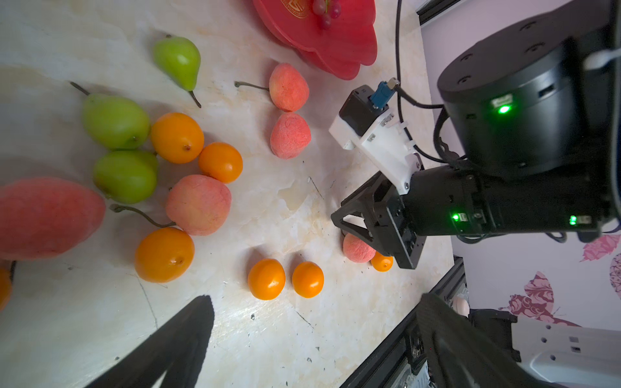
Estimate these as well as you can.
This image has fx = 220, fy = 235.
Question: How far off is the red flower-shaped fruit bowl at column 339, row 44 from the hand's fingertips?
Answer: The red flower-shaped fruit bowl at column 339, row 44 is located 330 mm from the end effector's fingertips.

